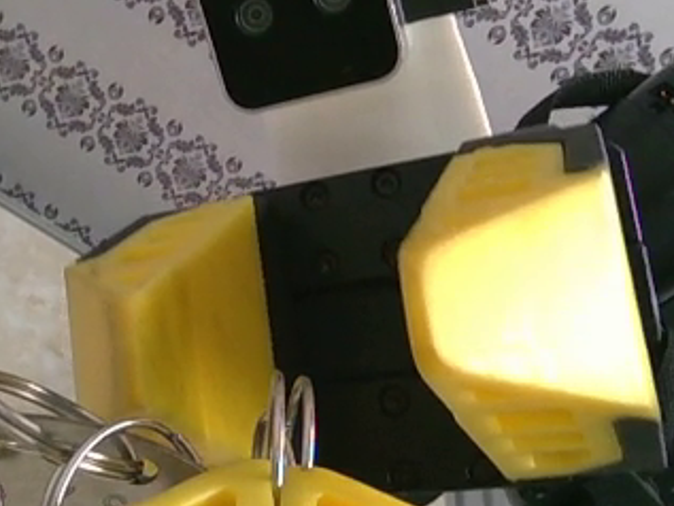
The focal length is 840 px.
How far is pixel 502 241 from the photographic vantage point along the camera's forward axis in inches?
4.07

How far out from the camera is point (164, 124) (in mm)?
708

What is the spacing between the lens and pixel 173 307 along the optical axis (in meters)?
0.126

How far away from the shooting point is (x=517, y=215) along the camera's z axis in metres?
0.106

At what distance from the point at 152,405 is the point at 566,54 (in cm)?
60.4

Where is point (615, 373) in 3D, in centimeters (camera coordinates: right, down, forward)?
(3.5, 1.5, 10.9)

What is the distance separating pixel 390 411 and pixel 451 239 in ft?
0.275

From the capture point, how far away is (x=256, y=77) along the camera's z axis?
188mm

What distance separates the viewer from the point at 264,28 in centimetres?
18.4

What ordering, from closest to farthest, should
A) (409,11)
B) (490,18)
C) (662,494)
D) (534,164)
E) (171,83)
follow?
(534,164) < (409,11) < (662,494) < (490,18) < (171,83)

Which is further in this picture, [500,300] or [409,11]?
[409,11]

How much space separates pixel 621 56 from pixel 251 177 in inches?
12.33

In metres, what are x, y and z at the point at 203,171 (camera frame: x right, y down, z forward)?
(-0.117, -0.072, 0.723)

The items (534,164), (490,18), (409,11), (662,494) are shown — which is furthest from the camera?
(490,18)

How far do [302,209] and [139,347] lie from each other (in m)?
0.076

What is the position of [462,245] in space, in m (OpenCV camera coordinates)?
(0.015, -0.001, 0.100)

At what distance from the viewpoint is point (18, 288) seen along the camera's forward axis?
1.929ft

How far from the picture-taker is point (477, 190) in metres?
0.123

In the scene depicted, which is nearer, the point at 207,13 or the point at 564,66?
the point at 207,13

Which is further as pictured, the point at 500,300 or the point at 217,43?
the point at 217,43

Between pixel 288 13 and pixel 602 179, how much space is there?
92mm

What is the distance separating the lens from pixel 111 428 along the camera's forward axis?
0.113 meters
